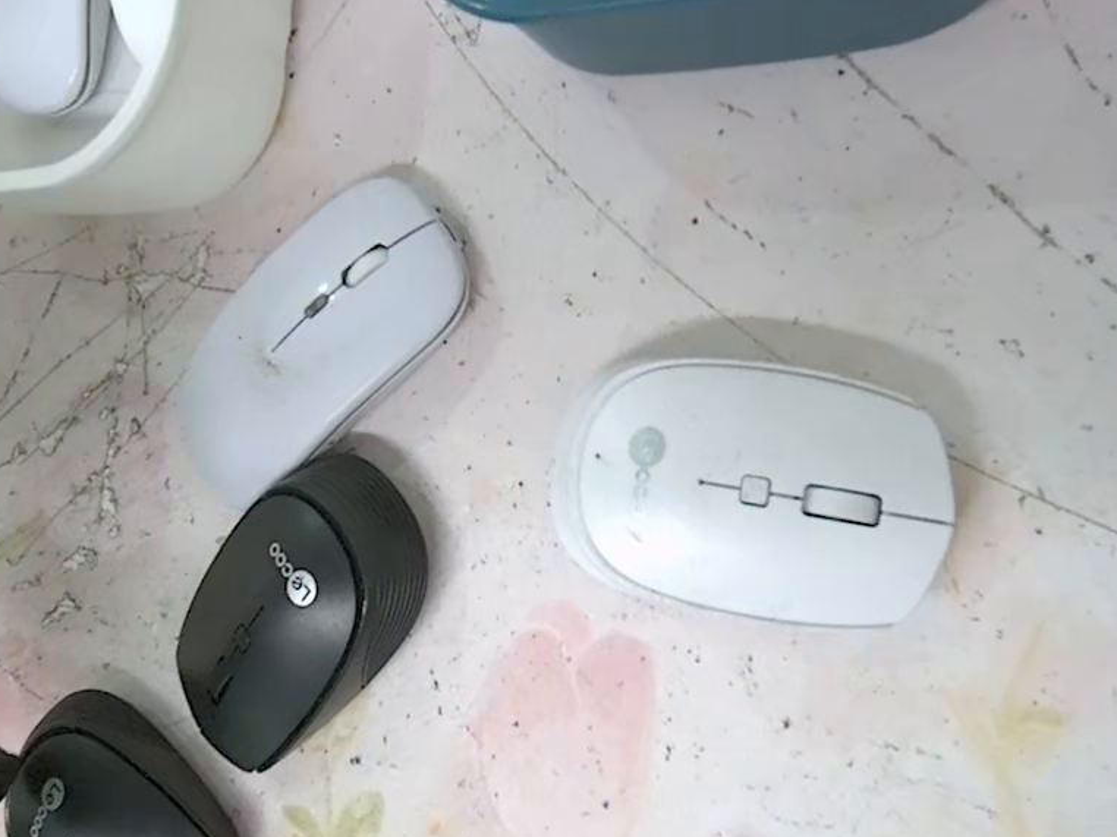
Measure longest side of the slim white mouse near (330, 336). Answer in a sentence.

My estimate is 4.3 inches.

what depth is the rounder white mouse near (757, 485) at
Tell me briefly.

Around 9.0 inches.

